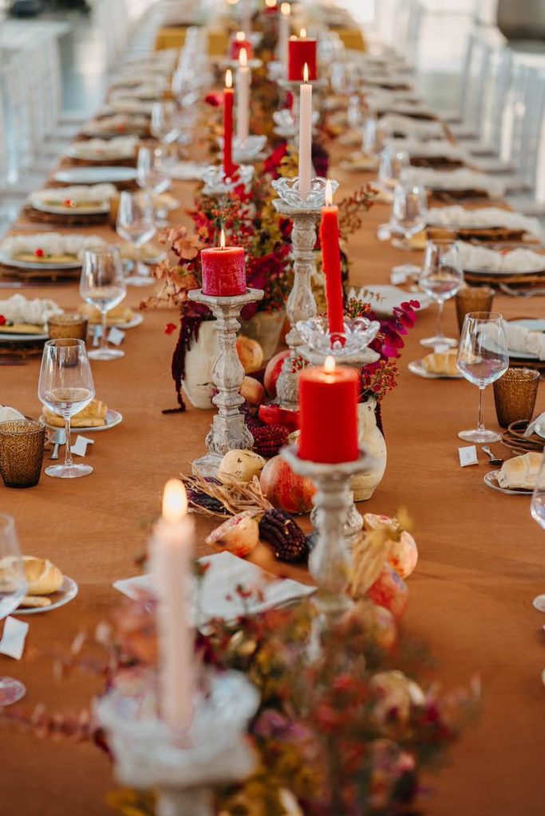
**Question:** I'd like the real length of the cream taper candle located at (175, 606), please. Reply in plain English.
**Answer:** Estimated 0.21 m.

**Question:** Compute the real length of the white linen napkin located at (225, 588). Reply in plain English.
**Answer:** Maybe 0.25 m.

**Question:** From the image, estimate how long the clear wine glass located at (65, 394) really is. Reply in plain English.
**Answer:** It's about 0.21 m long.

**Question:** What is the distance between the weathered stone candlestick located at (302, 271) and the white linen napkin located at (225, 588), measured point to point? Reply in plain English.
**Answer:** Roughly 0.74 m in a straight line.

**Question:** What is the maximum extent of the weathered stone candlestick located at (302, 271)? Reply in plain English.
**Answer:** 0.36 m or so.

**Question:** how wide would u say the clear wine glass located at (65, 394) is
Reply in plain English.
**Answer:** I'd estimate 0.08 m.

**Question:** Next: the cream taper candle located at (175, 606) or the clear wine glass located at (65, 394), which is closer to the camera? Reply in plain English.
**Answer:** The cream taper candle, it seems.

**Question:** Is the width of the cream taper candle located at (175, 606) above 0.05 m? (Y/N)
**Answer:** N

